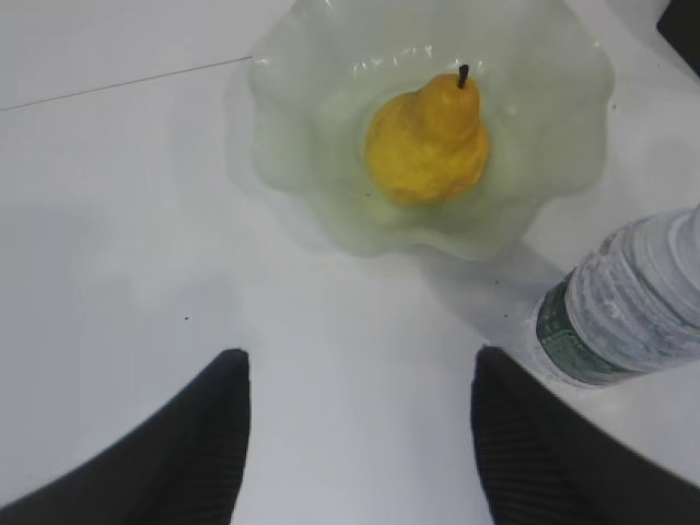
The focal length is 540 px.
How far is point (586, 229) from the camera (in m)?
0.342
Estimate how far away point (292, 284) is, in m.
0.341
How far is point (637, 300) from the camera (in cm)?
19.6
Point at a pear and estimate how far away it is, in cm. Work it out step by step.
Pixel: (427, 138)
Edge pixels: (365, 156), (485, 127)
Size in the image = √((485 − 365)² + (156 − 127)²) = 123 px
Actual size ≈ 7.2 cm
Distance from the camera = focal length × actual size ÷ size in the image = 540 × 7.2 ÷ 123 = 31.6 cm
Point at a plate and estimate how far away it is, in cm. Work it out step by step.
Pixel: (294, 142)
Edge pixels: (254, 130), (606, 130)
Size in the image = 606 − 254 = 352 px
Actual size ≈ 20.6 cm
Distance from the camera = focal length × actual size ÷ size in the image = 540 × 20.6 ÷ 352 = 31.6 cm
